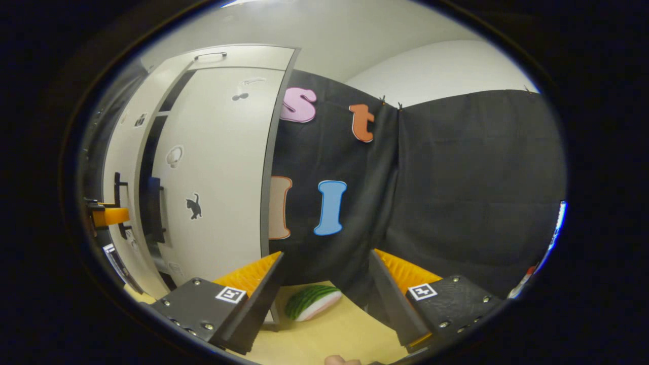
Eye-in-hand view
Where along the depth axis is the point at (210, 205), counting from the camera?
I'd estimate 25.1 cm.
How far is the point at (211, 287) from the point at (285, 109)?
The distance is about 76.8 cm.
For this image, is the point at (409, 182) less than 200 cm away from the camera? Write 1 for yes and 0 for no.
1
